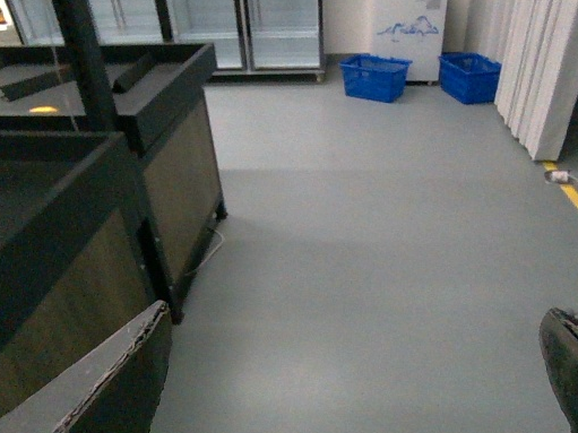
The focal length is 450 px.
- Is the spot at pixel (95, 375) less than 13 cm from the camera? (yes/no)
- yes
- Give me the depth of the spot at pixel (109, 377). Round it.
- 8 cm
- How far does the camera sit from the spot at pixel (576, 392)? Round it.
- 8 cm
- Depth check: which is nearer the camera, the spot at pixel (84, 431) or the spot at pixel (158, 352)?
- the spot at pixel (84, 431)
- The spot at pixel (95, 375) is how far from the spot at pixel (576, 392)? Round it.
- 9 cm
